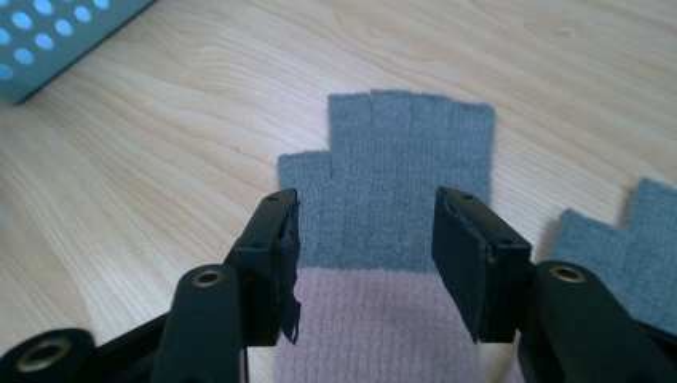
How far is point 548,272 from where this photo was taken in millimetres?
66

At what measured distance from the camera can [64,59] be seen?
0.24 metres

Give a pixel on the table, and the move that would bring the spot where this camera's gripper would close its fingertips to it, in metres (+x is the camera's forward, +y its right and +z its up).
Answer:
(158, 184), offset (0.083, -0.110, 0.010)

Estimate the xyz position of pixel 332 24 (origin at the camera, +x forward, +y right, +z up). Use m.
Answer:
(0.239, -0.003, 0.115)

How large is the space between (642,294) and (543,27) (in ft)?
0.54

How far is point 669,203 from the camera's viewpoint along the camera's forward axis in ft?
0.54

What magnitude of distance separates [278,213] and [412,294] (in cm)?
9.6

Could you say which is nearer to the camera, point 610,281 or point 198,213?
point 610,281

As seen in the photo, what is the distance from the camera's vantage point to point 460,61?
21.5 centimetres

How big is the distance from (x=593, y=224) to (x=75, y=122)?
0.30 m

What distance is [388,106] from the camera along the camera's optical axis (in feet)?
0.66

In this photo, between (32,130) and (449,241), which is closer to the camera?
(449,241)

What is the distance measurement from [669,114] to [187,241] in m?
0.27

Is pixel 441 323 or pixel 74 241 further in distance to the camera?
pixel 74 241

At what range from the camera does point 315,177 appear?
18.8 cm

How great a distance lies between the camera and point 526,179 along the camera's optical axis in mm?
178

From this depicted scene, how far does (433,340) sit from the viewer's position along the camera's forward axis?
15.0 cm

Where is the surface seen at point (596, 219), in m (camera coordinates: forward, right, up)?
(0.164, 0.123, -0.013)
